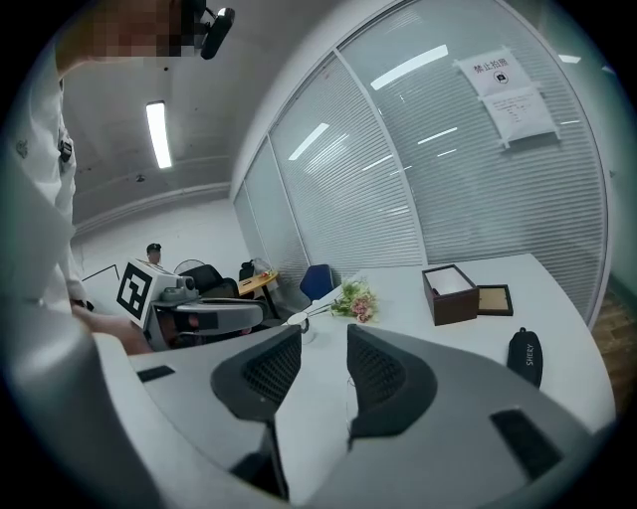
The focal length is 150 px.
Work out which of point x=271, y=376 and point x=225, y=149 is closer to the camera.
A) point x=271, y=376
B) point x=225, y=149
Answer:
A) point x=271, y=376
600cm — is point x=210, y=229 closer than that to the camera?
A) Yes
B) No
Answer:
A) Yes
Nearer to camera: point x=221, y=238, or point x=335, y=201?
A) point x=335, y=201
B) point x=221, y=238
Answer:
A) point x=335, y=201
